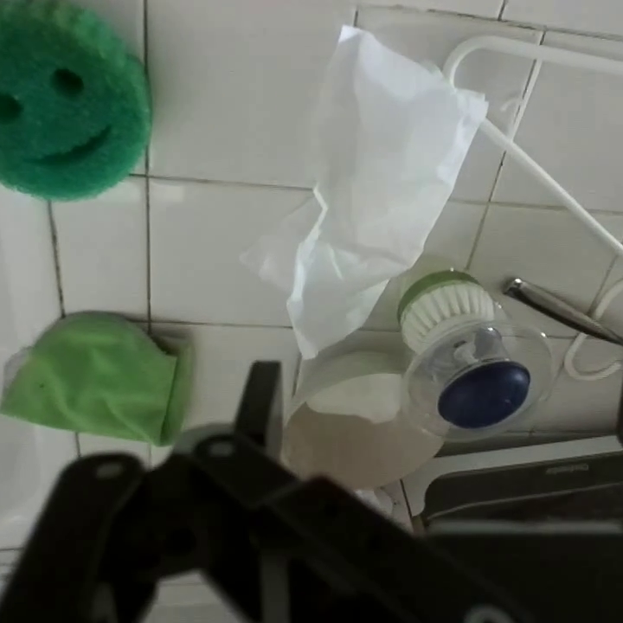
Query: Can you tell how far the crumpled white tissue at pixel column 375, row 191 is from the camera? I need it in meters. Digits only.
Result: 0.391
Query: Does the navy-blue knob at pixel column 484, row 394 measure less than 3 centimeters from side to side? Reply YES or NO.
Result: NO
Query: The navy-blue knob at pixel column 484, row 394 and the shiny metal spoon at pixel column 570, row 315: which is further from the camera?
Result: shiny metal spoon
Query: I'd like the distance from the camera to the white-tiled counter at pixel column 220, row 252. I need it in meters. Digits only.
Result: 0.425
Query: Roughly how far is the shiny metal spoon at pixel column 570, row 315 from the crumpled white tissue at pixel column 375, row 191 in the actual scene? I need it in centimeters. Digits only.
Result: 20.1
